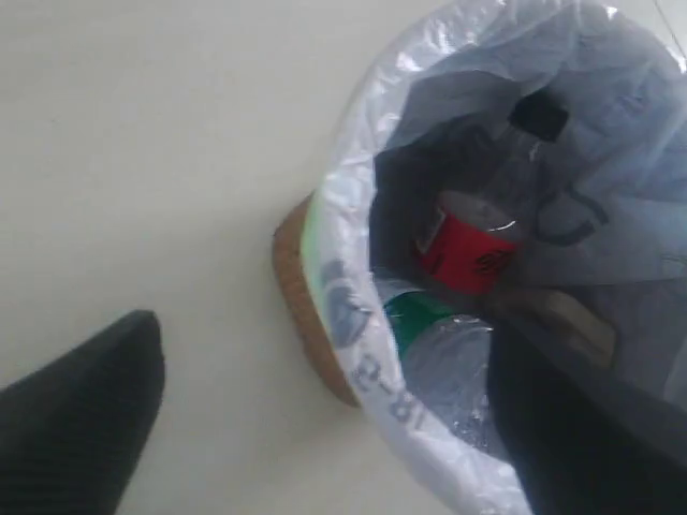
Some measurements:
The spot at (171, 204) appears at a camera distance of 0.42 m.
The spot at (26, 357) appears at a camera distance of 0.38 m.
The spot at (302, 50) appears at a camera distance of 0.48 m.
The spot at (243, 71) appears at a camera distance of 0.46 m.
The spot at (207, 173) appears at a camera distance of 0.44 m.
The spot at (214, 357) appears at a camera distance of 0.41 m.
